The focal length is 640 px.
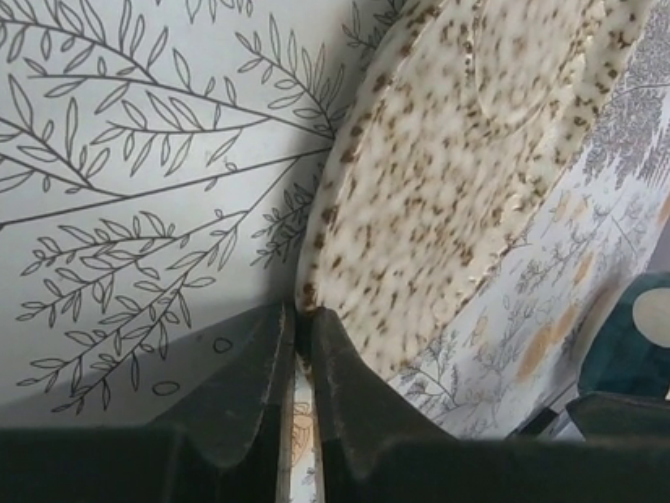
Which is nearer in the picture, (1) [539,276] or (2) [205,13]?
(2) [205,13]

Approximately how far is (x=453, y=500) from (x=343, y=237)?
0.114 metres

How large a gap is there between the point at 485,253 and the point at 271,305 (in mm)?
103

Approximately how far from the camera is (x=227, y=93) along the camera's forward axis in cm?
11.2

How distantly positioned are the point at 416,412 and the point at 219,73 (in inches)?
2.53

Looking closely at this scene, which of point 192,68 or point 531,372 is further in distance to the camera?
point 531,372

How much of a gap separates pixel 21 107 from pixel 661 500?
85 mm

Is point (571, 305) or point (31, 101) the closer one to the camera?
point (31, 101)

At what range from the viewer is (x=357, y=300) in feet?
0.552

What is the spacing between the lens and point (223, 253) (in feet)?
0.419

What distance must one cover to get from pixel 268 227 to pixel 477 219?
0.311ft

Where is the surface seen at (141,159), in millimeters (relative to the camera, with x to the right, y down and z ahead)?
(-32, -15, 103)

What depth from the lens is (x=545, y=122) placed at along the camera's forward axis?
21.6 cm

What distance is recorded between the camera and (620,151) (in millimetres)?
326

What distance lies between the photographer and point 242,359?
10.7cm

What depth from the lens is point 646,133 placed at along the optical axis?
0.354 metres

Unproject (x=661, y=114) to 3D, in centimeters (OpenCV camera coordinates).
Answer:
(18.2, -7.7, 36.1)

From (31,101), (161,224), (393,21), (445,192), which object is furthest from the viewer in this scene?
(445,192)

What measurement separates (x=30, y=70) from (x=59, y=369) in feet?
0.168

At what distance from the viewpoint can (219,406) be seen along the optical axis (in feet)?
0.283

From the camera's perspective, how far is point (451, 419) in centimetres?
29.2

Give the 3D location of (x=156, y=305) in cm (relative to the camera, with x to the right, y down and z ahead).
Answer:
(-3.4, 1.0, 11.9)

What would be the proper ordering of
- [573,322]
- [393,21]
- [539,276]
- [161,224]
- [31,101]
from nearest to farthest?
[31,101] → [161,224] → [393,21] → [539,276] → [573,322]
